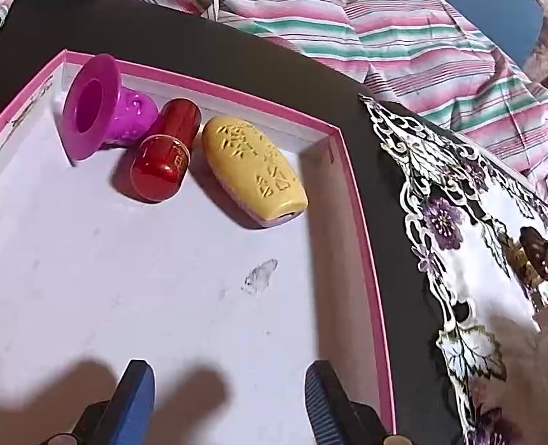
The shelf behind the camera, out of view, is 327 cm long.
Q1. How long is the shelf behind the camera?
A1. 327 cm

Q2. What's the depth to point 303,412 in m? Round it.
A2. Around 0.15 meters.

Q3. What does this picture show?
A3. A gripper is held over a white tray with a pink rim containing a purple flanged object, a shiny red capsule-shaped object and a yellow object with carved markings, with striped fabric and a floral lace-edged cloth nearby.

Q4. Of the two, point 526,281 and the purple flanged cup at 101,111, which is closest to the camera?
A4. The purple flanged cup at 101,111.

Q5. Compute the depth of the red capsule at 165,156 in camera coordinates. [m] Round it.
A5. Around 0.18 meters.

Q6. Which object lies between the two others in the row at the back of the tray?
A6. The shiny red capsule-shaped object lies between the purple flanged object and the yellow one.

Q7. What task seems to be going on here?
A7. A gripper seems to be getting ready to pick up one of the small objects in the tray.

